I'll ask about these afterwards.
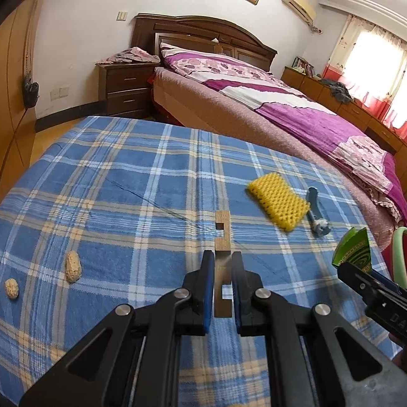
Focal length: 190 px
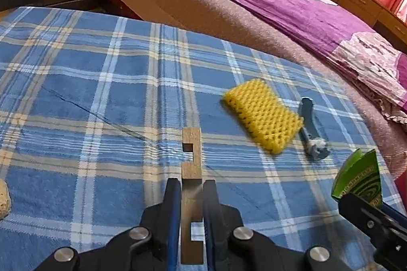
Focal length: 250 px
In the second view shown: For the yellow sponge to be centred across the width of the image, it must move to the left.
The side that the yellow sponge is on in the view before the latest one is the right.
